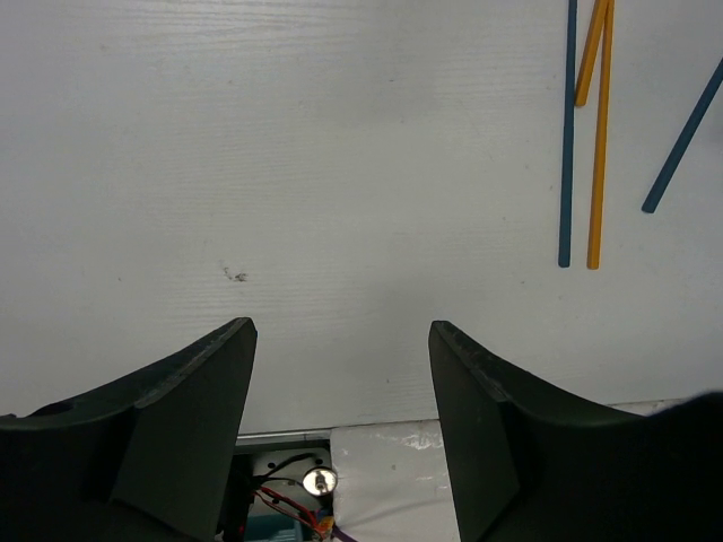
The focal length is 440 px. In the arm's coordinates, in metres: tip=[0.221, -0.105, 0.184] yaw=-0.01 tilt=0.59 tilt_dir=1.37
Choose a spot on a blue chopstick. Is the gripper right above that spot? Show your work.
Blue chopstick: at (667, 174)
Going straight down, the gripper lands at: (319, 228)
Offset right in the picture ≈ 0.254 m
Offset up in the picture ≈ 0.037 m
Picture right, in the arm's axes = (cos(yaw), sin(yaw)) = (cos(-0.01), sin(-0.01)) = (1.000, -0.010)
Picture up, in the arm's axes = (-sin(yaw), cos(yaw)) = (0.010, 1.000)
Move = offset right * picture right + offset up * picture up = 0.254 * (1.000, -0.010) + 0.037 * (0.010, 1.000) = (0.254, 0.034) m
Goal = tip + move = (0.221, -0.105) + (0.254, 0.034) = (0.475, -0.071) m
Distance to move = sqrt(0.254^2 + 0.034^2) = 0.256 m
Lined up (within 0.02 m)? 0.256 >= 0.02, so no
